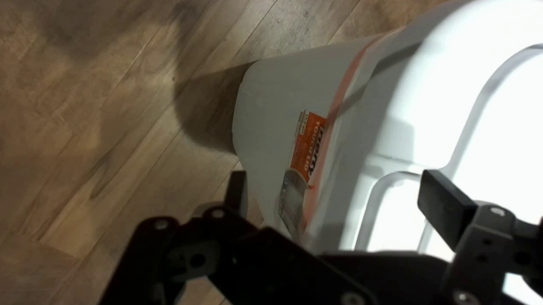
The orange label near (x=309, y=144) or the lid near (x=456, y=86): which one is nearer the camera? lid
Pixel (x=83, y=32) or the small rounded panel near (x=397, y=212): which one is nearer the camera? small rounded panel near (x=397, y=212)
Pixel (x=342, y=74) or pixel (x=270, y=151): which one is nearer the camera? pixel (x=342, y=74)
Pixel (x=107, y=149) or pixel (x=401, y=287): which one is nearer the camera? pixel (x=401, y=287)
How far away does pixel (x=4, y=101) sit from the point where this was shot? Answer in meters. 0.611
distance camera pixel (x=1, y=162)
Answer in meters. 0.637
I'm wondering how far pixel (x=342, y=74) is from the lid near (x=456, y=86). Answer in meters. 0.100
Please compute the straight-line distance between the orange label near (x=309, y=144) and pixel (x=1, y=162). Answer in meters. 0.669
